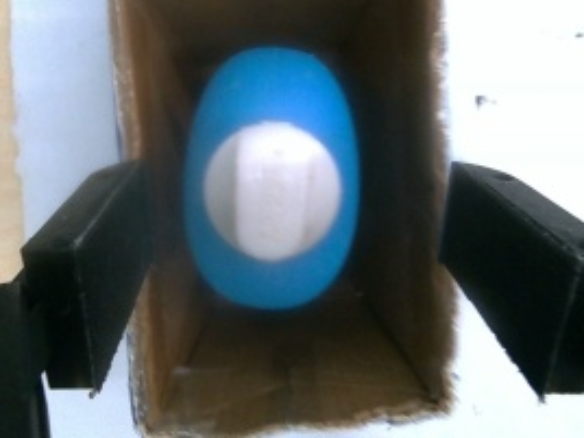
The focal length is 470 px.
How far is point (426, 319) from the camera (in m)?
0.152
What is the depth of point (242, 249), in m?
0.104
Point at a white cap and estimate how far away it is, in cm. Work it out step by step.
Position in the image: (273, 190)
Endpoints: (225, 142), (319, 236)
Size in pixels = sqrt((319 - 225)^2 + (236 - 142)^2) = 133 px
Physical size: about 3.1 cm
Distance = focal length * physical size / size in pixels = 470 * 3.1 / 133 = 11.0 cm
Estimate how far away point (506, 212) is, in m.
0.082
